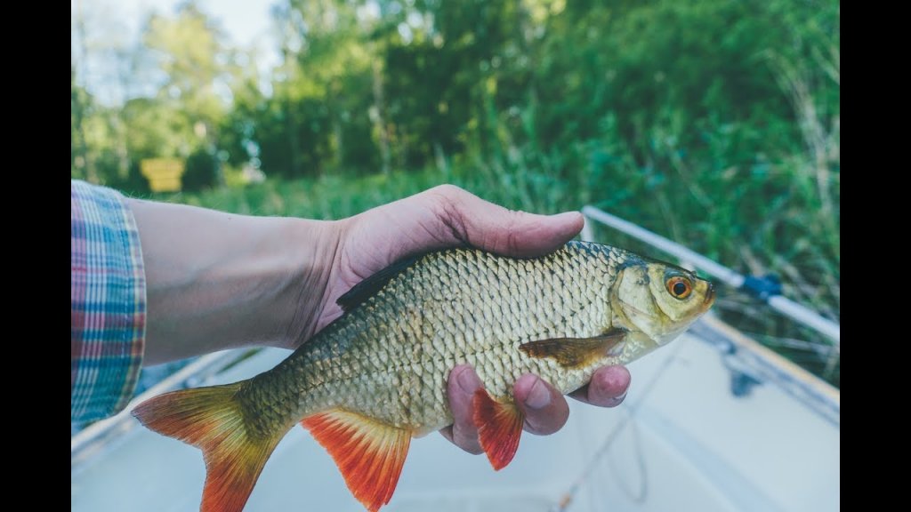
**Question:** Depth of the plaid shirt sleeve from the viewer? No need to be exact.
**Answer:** approx. 12 in

